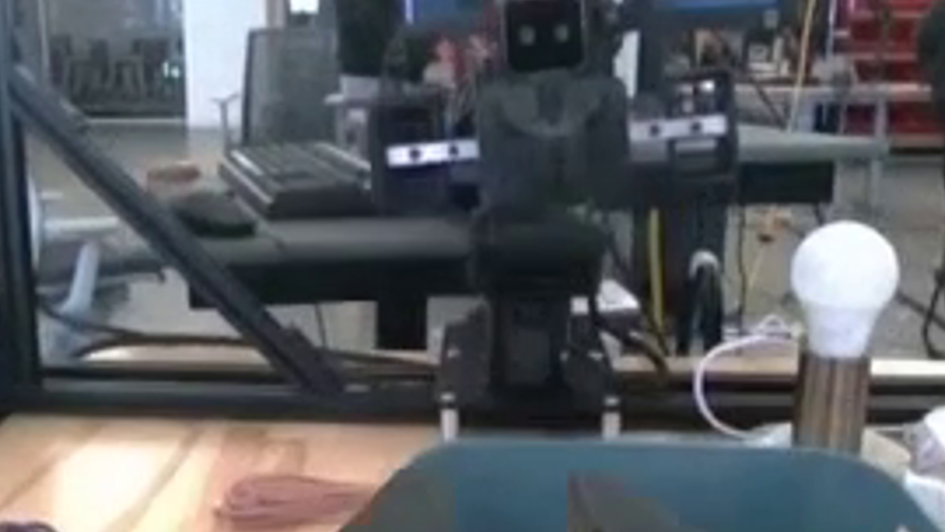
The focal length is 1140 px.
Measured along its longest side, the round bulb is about seventy-six millimetres.
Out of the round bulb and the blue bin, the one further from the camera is the round bulb.
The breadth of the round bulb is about fifty-four millimetres.
